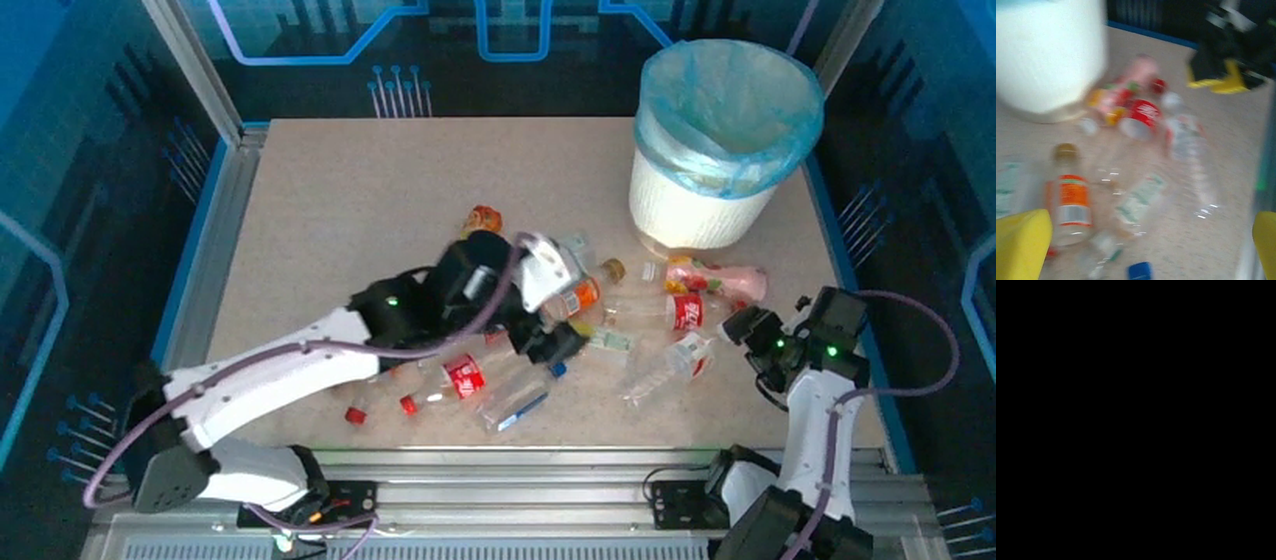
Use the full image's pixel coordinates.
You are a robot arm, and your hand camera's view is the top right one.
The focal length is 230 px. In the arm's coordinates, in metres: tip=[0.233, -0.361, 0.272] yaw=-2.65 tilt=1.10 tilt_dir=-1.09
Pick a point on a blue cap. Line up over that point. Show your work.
Blue cap: at (1139, 270)
Where the gripper would land: (1145, 275)
Error right in the image ≈ -0.007 m
Error up in the image ≈ 0.005 m
Image right, in the arm's axes = (cos(yaw), sin(yaw)) = (cos(-2.65), sin(-2.65)) = (-0.882, -0.472)
Image up, in the arm's axes = (-sin(yaw), cos(yaw)) = (0.472, -0.882)
Move = error right × image right + error up × image up = -0.007 × (-0.882, -0.472) + 0.005 × (0.472, -0.882) = (0.009, -0.001) m
Target = tip + move = (0.233, -0.361) + (0.009, -0.001) = (0.242, -0.362) m
Length of the move = √(0.009² + (-0.001)²) = 0.009 m
Lined up before moving (within 0.02 m)? 0.009 < 0.02, so yes
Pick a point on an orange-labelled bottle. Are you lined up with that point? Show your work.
Orange-labelled bottle: at (1069, 201)
Where the gripper would land: (1145, 275)
Error right in the image ≈ -0.101 m
Error up in the image ≈ 0.079 m
Image right, in the arm's axes = (cos(yaw), sin(yaw)) = (cos(-2.65), sin(-2.65)) = (-0.882, -0.472)
Image up, in the arm's axes = (-sin(yaw), cos(yaw)) = (0.472, -0.882)
Move = error right × image right + error up × image up = -0.101 × (-0.882, -0.472) + 0.079 × (0.472, -0.882) = (0.126, -0.022) m
Target = tip + move = (0.233, -0.361) + (0.126, -0.022) = (0.359, -0.383) m
Length of the move = √(0.126² + (-0.022)²) = 0.128 m
Lined up (within 0.02 m)? 0.128 ≥ 0.02, so no
